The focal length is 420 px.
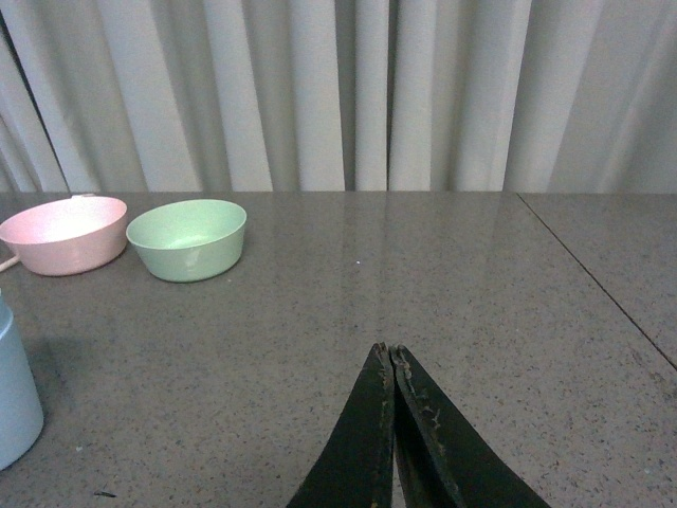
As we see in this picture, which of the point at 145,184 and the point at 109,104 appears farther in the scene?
the point at 145,184

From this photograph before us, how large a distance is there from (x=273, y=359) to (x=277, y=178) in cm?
38.0

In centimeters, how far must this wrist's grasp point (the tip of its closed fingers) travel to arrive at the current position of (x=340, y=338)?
24.7

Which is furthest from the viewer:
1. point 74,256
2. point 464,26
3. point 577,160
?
point 577,160

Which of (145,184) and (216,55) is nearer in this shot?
(216,55)

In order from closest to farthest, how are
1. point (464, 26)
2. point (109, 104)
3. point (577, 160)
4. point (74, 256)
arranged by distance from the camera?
point (74, 256) < point (464, 26) < point (109, 104) < point (577, 160)

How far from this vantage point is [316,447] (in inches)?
10.11

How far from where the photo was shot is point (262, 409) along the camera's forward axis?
11.11 inches

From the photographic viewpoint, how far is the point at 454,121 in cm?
60.0

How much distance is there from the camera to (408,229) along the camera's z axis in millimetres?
520

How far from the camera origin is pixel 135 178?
64.2 cm

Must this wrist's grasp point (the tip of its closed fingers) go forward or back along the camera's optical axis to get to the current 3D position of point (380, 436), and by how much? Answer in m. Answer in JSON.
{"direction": "back", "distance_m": 0.032}

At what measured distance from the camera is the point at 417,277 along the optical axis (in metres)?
0.421

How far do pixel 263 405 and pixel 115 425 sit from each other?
9.6cm

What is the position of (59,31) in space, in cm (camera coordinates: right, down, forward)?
(-35.3, -28.8, 52.8)

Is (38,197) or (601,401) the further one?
(38,197)

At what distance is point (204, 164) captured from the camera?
0.639 m

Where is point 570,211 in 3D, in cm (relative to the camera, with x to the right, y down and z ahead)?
(31.5, -6.5, 56.9)

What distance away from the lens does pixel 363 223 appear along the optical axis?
1.747ft

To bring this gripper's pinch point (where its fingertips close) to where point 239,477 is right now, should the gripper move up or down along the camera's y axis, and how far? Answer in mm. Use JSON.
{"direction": "down", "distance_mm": 103}

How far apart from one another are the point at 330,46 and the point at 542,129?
1.023ft

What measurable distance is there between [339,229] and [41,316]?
317mm

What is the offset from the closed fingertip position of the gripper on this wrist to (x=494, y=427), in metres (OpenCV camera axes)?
(0.092, 0.085, 0.168)

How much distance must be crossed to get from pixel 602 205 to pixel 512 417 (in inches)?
17.37

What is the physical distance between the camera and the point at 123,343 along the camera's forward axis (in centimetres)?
34.0

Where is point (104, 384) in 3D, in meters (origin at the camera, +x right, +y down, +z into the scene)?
(-0.170, 0.091, 0.303)

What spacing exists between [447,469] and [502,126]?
0.589 m
